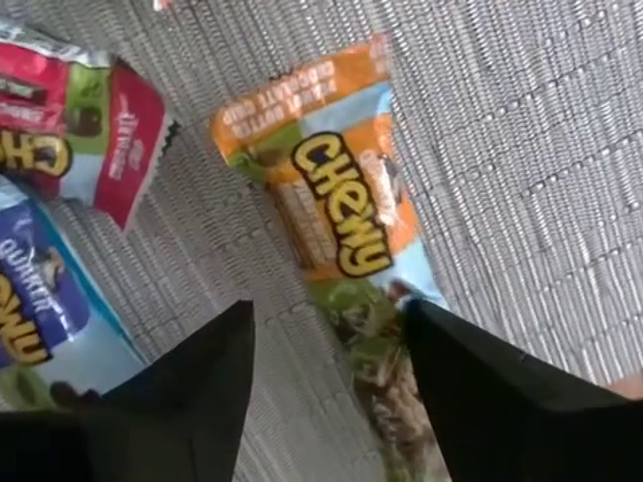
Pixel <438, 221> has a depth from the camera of 12.5cm.
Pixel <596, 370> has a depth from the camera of 14.5cm.
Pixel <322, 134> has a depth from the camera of 9.0cm.
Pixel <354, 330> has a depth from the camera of 10.2cm.
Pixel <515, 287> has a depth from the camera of 13.3cm.
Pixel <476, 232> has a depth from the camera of 12.8cm.
